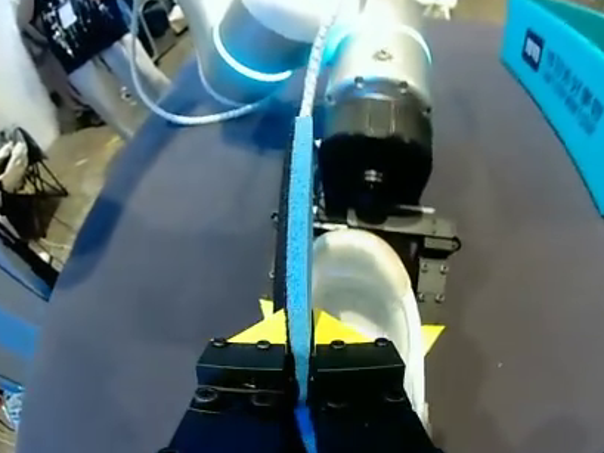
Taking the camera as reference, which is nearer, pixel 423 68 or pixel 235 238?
pixel 423 68

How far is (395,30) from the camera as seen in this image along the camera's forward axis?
22.8 centimetres

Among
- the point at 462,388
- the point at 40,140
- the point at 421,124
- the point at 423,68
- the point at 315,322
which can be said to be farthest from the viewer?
the point at 40,140

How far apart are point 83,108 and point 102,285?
2662 mm

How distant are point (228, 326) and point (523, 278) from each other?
258mm

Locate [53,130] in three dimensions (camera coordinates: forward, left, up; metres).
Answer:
(2.272, 2.500, 0.885)

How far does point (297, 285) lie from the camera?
99 millimetres

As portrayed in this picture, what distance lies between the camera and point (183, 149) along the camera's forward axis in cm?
39.6

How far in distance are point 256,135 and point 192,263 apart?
189mm

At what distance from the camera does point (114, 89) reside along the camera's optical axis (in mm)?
1231

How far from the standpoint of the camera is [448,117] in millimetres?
351

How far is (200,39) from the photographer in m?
0.292

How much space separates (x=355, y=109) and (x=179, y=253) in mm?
225

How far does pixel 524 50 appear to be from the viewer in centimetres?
33.2

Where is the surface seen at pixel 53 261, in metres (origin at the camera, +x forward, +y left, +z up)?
(1.366, 1.422, -0.246)

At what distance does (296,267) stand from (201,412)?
0.053 m

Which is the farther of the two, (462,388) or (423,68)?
(423,68)

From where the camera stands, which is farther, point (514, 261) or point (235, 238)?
point (235, 238)

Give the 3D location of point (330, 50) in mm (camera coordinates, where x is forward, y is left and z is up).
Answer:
(256, -26, 163)

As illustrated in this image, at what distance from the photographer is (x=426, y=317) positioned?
0.603 feet

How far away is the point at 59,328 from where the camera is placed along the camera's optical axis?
0.852 feet

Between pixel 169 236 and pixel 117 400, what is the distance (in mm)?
180

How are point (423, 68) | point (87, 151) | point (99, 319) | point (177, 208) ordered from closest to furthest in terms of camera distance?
1. point (423, 68)
2. point (99, 319)
3. point (177, 208)
4. point (87, 151)
